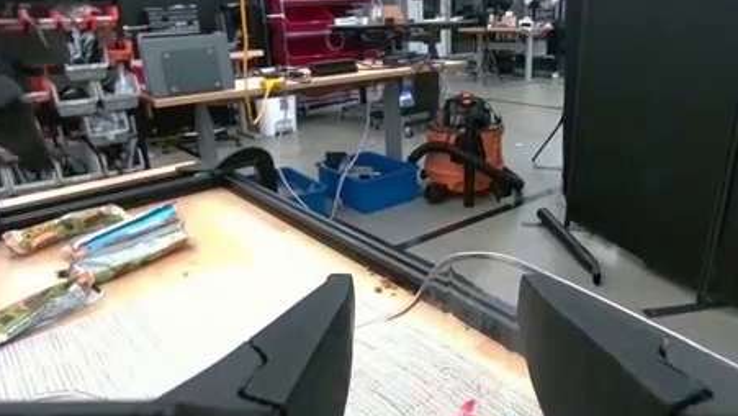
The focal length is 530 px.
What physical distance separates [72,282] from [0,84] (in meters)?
0.181

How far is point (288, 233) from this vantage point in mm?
614

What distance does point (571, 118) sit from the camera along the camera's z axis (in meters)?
2.459

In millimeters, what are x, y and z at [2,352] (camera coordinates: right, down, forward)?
(-286, 113, 421)

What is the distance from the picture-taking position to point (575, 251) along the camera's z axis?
7.480 ft

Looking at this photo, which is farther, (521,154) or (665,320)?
(521,154)

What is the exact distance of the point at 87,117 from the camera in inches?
81.30

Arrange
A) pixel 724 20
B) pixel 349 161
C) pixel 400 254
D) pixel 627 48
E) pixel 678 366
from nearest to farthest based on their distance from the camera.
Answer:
pixel 678 366
pixel 400 254
pixel 724 20
pixel 627 48
pixel 349 161

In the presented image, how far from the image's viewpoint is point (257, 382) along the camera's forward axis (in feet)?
0.206

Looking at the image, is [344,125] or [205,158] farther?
[344,125]

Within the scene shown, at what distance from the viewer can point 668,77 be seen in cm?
186.9

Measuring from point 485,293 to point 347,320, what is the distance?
367mm

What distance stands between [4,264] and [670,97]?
2.026m

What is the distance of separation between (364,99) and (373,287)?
186.32 inches

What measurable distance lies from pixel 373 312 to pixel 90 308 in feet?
0.832

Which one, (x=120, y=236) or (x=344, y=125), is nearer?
(x=120, y=236)

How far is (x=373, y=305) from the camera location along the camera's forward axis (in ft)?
1.494

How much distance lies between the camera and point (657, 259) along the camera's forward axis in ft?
6.777

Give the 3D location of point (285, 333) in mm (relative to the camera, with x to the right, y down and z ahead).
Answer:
(-12, 18, 77)

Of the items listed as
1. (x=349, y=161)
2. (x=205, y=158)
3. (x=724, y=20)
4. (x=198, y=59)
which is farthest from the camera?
(x=349, y=161)

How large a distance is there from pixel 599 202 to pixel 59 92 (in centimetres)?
226.2

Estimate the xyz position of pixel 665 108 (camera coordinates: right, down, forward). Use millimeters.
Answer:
(1094, -364, 1909)

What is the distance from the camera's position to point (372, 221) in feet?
9.077
